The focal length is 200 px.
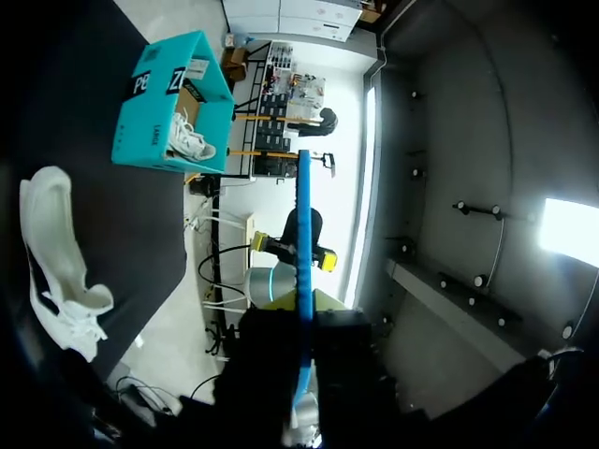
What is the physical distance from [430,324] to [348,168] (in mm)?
2966

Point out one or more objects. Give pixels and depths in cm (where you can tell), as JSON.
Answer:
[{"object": "insole", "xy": [303, 244], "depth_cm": 9.0}, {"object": "shoe", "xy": [55, 252]}]

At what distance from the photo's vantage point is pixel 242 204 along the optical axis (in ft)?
10.164

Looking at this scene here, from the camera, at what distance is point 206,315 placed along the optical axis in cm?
258.6

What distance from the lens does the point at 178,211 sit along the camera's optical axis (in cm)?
58.6

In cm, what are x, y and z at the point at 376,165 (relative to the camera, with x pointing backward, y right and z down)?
(-296.2, 117.7, -88.7)

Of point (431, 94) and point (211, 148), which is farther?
point (431, 94)

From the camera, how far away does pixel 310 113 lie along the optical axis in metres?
3.022

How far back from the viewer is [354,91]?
3.099 meters

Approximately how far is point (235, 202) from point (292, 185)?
97.7 cm

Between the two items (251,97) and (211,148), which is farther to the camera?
(251,97)

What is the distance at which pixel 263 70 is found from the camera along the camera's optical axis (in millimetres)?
2333

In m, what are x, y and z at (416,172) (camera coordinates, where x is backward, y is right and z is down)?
(-2.866, 1.901, -0.796)

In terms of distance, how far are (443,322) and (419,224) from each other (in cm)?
166.6

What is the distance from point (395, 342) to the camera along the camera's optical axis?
3018mm

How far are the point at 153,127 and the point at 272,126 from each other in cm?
257.2

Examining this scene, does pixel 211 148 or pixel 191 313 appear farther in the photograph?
pixel 191 313

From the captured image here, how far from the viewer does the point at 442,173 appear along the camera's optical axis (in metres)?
2.392
